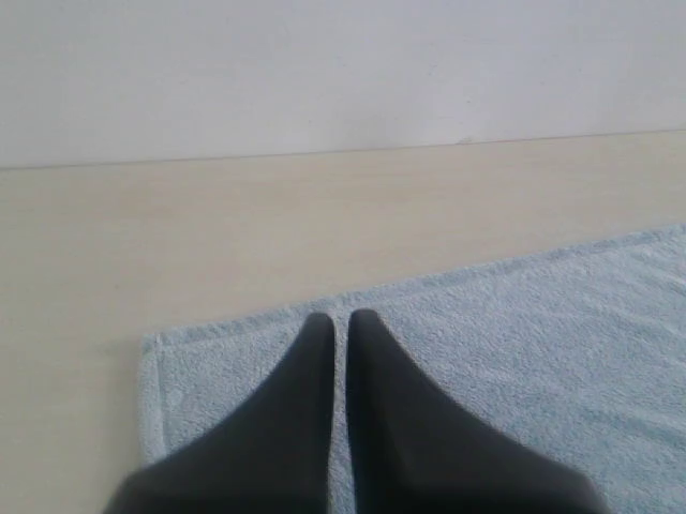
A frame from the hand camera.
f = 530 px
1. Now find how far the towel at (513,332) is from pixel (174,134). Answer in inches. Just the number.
17
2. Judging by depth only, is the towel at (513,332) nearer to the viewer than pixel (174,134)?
Yes
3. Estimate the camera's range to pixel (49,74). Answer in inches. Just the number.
22
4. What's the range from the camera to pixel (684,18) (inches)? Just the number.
26
